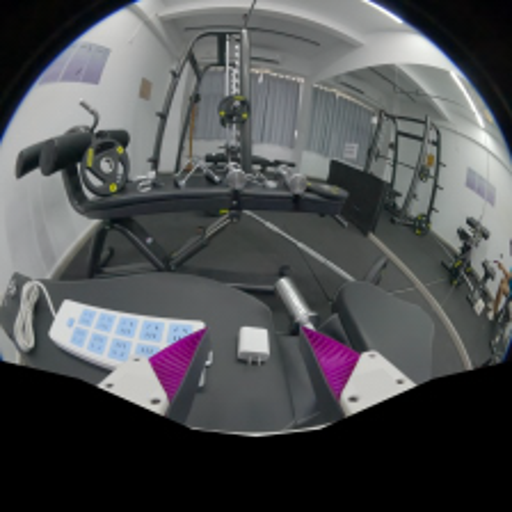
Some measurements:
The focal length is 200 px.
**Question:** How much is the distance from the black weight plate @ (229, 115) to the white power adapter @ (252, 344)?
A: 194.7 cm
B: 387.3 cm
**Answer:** A

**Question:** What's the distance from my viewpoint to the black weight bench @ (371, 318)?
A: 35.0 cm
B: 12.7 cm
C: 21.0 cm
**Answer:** A

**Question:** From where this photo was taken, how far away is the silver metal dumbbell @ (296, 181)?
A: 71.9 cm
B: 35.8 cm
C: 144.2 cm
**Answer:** A

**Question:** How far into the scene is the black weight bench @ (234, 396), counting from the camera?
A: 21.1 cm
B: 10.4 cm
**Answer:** A

